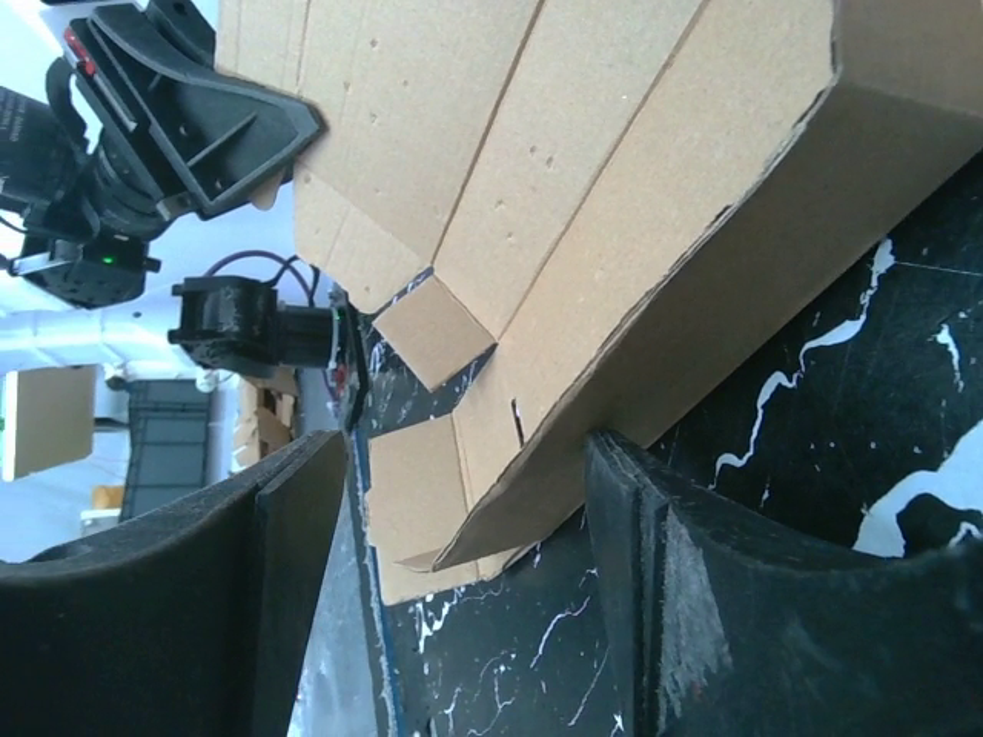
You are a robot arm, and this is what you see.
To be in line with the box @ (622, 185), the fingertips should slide 5.1 centimeters right.
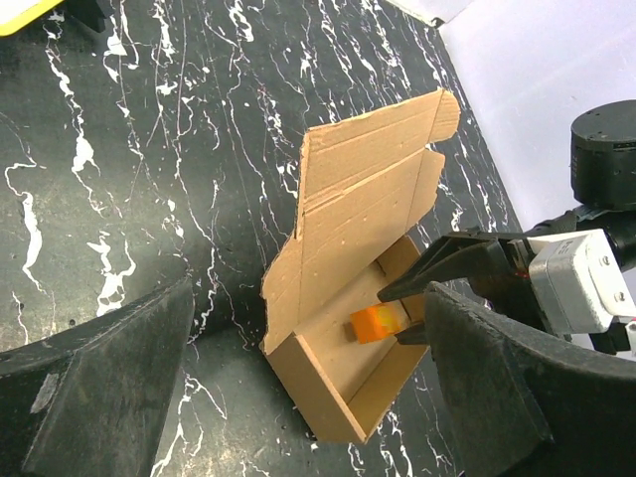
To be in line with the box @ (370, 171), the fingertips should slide 4.1 centimeters right.
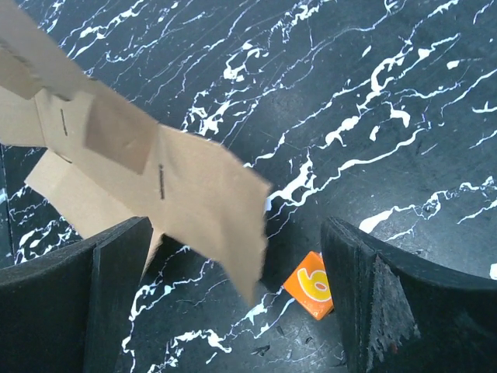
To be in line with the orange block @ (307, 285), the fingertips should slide 4.2 centimeters right.
